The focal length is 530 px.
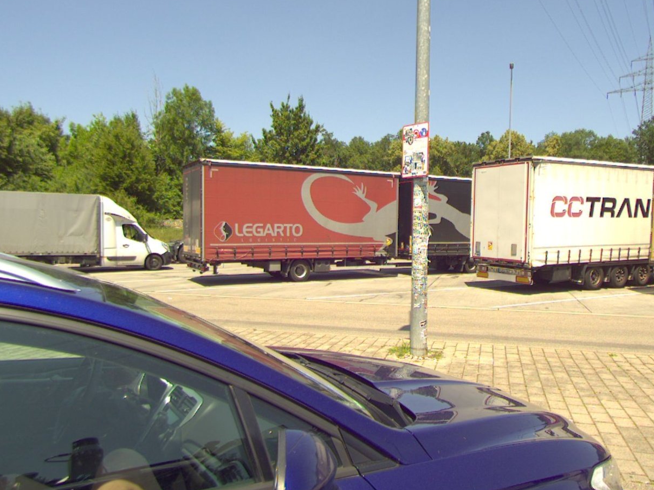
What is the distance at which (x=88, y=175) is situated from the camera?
3992cm

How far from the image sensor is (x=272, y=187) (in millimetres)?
18612

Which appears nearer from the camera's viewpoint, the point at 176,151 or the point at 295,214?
the point at 295,214

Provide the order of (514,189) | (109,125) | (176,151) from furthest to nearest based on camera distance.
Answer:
(109,125) → (176,151) → (514,189)

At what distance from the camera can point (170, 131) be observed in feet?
139

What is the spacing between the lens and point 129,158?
37.9 m

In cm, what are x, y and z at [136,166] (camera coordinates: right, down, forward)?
(-1313, -522, 3756)

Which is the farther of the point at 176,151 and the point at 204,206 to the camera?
the point at 176,151

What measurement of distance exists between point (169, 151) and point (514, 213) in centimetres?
3127

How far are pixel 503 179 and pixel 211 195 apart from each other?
933cm

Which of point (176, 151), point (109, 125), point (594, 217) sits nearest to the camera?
point (594, 217)

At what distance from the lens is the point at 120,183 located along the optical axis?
36.9m

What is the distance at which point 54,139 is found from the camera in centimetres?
4586

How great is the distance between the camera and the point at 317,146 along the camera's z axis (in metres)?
46.0

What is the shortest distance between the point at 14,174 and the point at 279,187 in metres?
27.5

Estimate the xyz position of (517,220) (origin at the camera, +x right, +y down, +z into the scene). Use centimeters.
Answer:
(575, -73, 1586)

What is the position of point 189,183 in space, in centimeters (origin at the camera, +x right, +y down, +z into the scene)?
(-460, -197, 1819)

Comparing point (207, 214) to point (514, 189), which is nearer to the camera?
point (514, 189)

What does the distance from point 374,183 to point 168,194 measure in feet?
81.1

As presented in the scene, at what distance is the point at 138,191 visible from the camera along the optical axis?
126 ft

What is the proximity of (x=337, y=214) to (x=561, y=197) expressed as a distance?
774cm

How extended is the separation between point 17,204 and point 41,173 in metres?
19.9

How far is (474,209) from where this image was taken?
57.4ft
